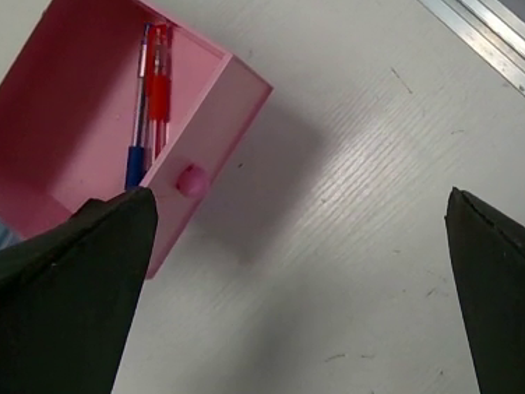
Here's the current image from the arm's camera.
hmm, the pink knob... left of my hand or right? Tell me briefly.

Left for the pink knob.

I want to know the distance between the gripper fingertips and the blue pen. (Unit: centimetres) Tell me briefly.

Around 23.8 cm, I'd say.

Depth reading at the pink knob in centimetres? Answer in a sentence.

It's roughly 31.5 cm from the lens.

